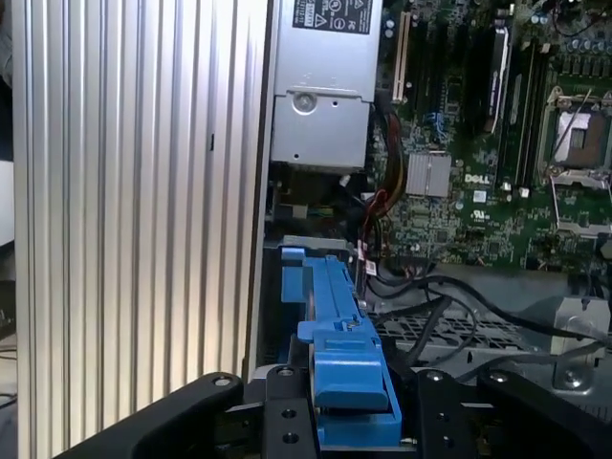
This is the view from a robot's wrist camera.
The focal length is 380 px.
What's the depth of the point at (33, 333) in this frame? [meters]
0.442 m
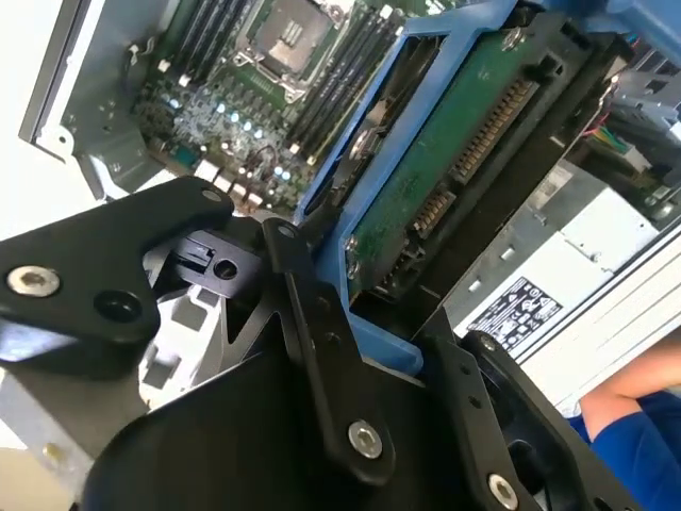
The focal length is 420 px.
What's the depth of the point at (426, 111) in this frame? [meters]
0.116 m
